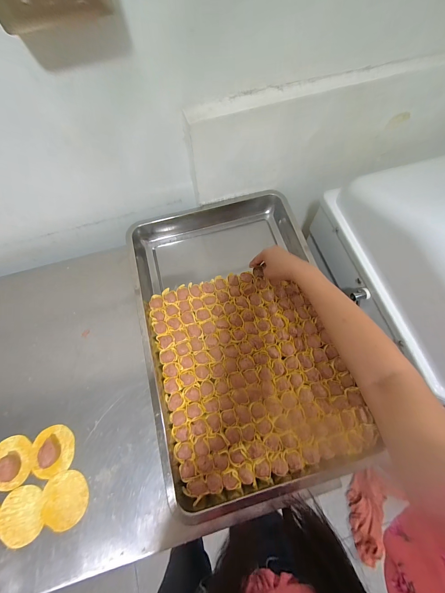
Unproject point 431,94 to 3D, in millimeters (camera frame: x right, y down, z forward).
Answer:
(424, -410, 517)

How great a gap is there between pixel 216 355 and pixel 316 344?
198mm

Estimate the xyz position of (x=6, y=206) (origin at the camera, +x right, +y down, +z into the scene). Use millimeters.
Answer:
(-432, -180, 509)

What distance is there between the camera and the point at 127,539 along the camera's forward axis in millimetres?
422

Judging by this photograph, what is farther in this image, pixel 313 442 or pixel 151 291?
pixel 151 291

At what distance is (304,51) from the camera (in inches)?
16.81

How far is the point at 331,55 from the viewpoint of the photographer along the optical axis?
0.444 meters

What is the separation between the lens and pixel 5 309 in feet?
1.895

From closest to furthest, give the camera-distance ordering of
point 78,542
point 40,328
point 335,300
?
1. point 335,300
2. point 78,542
3. point 40,328

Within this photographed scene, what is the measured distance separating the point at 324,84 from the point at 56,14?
0.396 metres

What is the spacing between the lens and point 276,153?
0.529 metres

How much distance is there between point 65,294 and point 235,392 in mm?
441

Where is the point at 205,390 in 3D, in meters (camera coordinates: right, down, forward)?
(-0.032, 0.177, 0.479)

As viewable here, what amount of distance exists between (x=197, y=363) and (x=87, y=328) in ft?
0.858

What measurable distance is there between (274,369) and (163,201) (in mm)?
451

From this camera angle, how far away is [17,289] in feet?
1.949

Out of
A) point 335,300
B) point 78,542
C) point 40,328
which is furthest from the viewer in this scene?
point 40,328

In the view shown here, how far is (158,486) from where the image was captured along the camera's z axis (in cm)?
44.8

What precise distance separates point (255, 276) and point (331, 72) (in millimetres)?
395

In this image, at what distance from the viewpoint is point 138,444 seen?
477 millimetres

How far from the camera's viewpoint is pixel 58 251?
0.631 m

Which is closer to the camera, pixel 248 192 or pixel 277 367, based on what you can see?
pixel 277 367

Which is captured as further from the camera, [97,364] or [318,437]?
[97,364]
